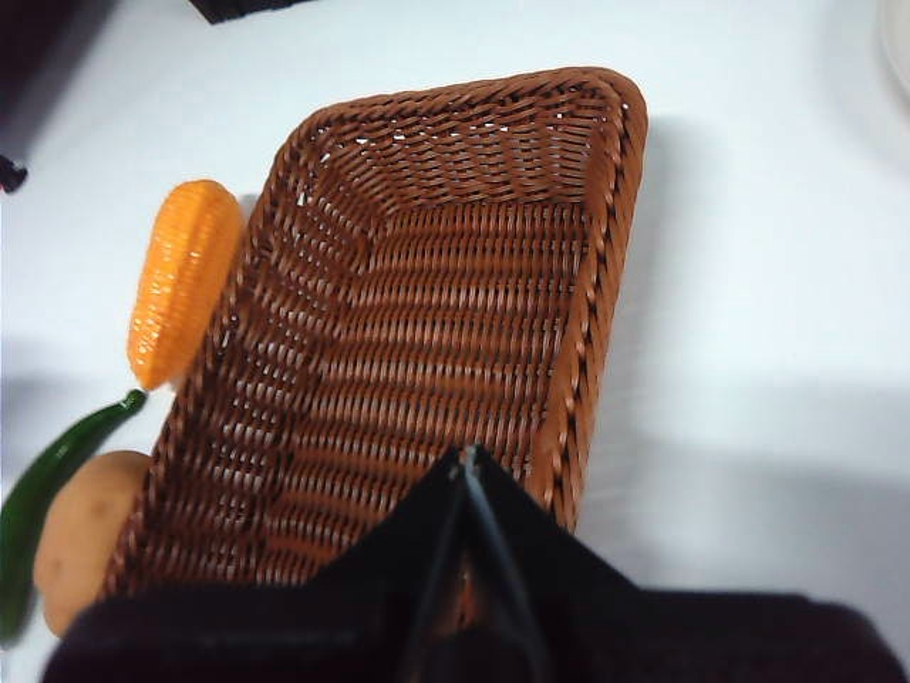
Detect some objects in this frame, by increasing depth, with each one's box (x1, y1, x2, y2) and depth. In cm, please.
1. brown potato: [34, 451, 151, 636], 29.7 cm
2. brown wicker basket: [105, 68, 647, 595], 34.3 cm
3. orange corn cob: [128, 181, 243, 390], 37.0 cm
4. green chili pepper: [0, 390, 146, 645], 37.2 cm

